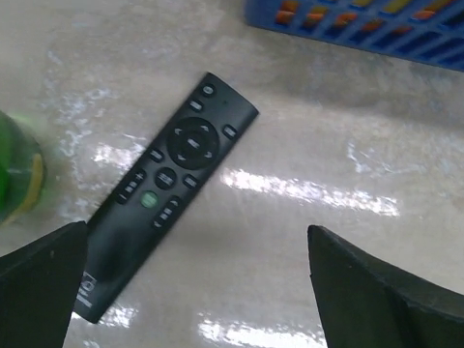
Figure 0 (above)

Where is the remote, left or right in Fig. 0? Left
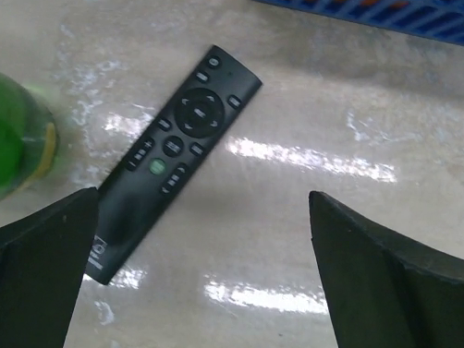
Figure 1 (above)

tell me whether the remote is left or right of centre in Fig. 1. Left
